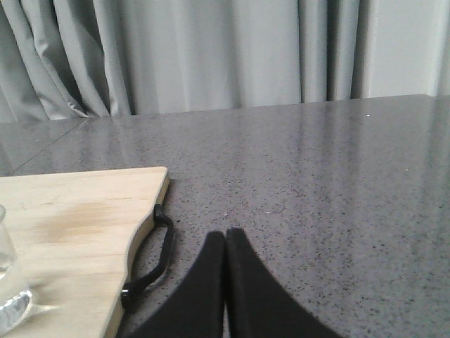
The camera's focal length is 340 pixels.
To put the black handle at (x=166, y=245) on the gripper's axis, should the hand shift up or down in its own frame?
down
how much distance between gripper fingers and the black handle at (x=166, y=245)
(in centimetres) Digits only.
16.0
